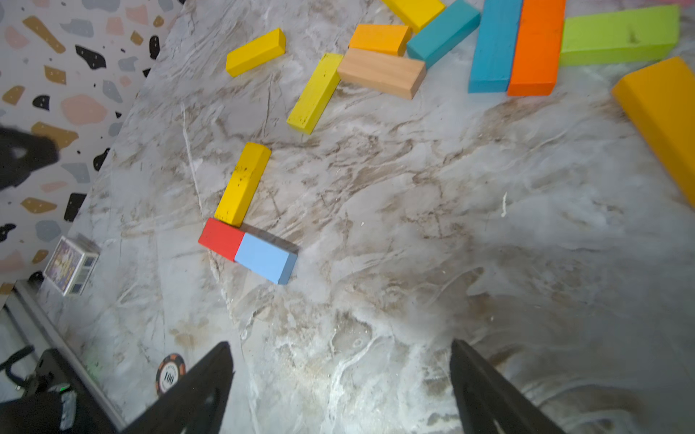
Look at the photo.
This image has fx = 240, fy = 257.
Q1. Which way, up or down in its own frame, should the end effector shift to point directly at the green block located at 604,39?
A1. up

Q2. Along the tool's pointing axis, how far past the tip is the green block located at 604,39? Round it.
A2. around 15 cm

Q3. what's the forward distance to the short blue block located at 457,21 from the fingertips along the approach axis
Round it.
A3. around 21 cm

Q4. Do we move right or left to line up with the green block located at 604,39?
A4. right

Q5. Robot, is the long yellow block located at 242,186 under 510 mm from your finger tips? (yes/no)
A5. yes

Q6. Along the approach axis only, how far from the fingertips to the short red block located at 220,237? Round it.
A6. around 16 cm

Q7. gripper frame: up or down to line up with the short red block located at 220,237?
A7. down

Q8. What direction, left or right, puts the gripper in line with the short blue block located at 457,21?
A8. right

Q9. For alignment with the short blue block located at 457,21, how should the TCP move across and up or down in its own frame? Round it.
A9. right 10 cm; up 14 cm

